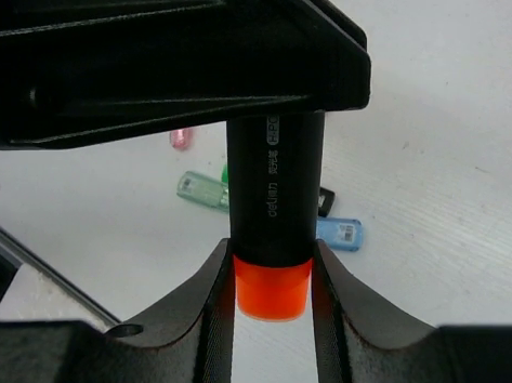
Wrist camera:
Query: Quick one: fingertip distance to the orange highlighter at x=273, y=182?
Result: around 36 millimeters
